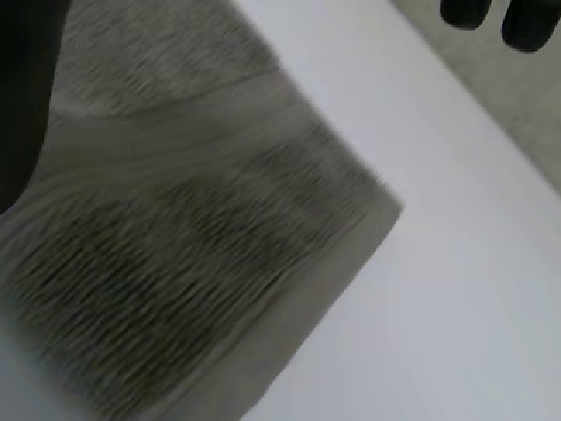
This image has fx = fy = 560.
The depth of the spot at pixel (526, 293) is 38.9 centimeters.
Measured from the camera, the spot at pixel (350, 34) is 46.6 centimeters away.
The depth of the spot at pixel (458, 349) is 29.2 centimeters.
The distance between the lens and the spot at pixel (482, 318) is 32.8 centimeters.
